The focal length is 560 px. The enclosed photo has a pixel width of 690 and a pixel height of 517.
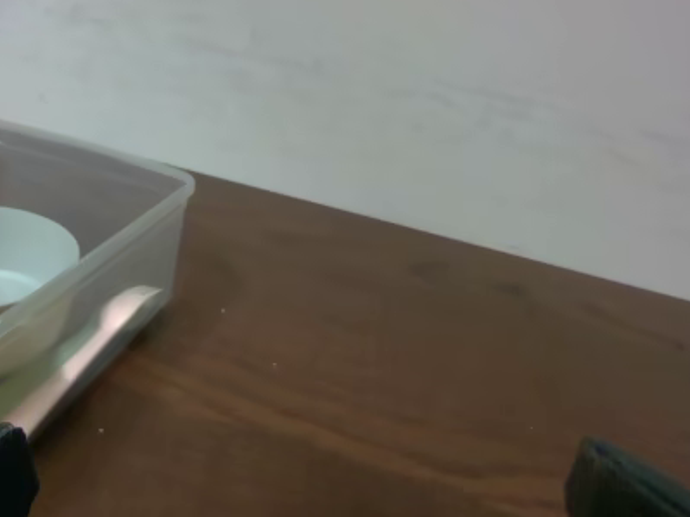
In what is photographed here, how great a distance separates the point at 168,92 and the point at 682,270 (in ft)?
1.770

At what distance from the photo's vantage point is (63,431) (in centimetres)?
28.6

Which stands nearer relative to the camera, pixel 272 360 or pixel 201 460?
pixel 201 460

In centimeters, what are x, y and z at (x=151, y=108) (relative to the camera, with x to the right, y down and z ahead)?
(-21.2, -16.4, 60.0)

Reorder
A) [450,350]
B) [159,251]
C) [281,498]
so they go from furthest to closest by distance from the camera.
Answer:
1. [450,350]
2. [159,251]
3. [281,498]

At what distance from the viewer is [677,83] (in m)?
0.493

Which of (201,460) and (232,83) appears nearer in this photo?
(201,460)

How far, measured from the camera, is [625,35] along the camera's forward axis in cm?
48.6

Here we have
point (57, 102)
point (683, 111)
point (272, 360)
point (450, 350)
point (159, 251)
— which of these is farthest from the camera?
point (57, 102)

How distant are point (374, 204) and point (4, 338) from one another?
0.428 metres

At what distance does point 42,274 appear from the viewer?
34.4cm

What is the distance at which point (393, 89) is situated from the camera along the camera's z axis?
540 millimetres

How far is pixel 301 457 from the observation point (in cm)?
31.0

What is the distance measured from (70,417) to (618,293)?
514 millimetres

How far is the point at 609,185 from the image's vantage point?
53.6 cm

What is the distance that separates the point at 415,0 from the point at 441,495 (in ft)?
1.335

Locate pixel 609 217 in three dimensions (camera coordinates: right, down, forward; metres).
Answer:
(0.245, -0.038, 0.548)

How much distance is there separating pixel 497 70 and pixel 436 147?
86 mm

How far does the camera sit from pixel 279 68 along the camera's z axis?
55.4 cm

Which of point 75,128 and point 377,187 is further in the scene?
point 75,128

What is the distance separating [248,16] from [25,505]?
52.8cm

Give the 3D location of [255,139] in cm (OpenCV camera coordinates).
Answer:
(-9.6, -12.6, 59.0)

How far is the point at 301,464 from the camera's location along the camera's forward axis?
1.006 feet
